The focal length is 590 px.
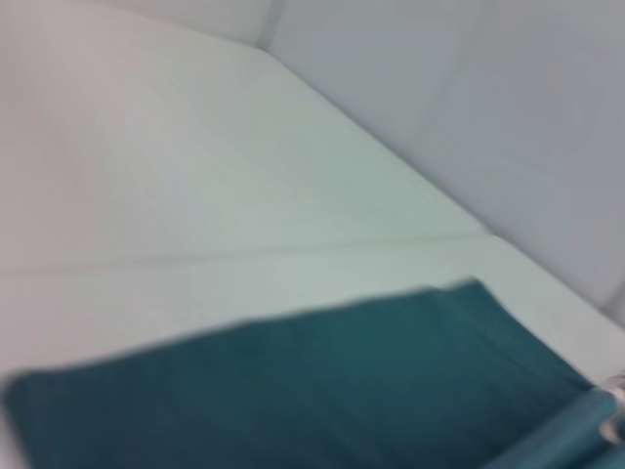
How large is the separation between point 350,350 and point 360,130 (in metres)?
0.645

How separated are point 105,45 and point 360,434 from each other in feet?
2.062

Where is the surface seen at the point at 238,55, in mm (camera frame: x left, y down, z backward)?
(120, -327, -1065)

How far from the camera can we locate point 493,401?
19.26 inches

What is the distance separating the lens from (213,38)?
3.526 ft

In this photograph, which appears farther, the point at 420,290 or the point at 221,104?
the point at 221,104

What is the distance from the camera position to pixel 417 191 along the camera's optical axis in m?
0.907

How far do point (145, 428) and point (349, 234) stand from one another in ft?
1.219

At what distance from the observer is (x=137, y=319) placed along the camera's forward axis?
383mm

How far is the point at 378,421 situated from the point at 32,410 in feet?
0.719

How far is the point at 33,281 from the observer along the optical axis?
0.370 metres

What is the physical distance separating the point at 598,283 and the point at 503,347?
1.113 ft

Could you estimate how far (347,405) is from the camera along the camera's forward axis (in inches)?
15.96

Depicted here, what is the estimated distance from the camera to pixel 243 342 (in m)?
0.411

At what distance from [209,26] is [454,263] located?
2.089ft

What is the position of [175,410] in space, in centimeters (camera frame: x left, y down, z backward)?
(7.3, 9.6, -33.4)

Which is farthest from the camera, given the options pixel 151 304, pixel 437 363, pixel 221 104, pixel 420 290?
pixel 221 104

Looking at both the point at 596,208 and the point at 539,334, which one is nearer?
the point at 539,334

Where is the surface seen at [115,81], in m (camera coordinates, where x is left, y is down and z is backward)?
(0.222, -0.184, -0.701)

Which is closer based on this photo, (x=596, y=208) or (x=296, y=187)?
(x=296, y=187)

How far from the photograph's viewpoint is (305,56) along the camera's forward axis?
3.696ft

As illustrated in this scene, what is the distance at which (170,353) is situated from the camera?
14.59 inches

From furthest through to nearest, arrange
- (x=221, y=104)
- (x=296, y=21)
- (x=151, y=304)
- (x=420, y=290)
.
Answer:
(x=296, y=21)
(x=221, y=104)
(x=420, y=290)
(x=151, y=304)
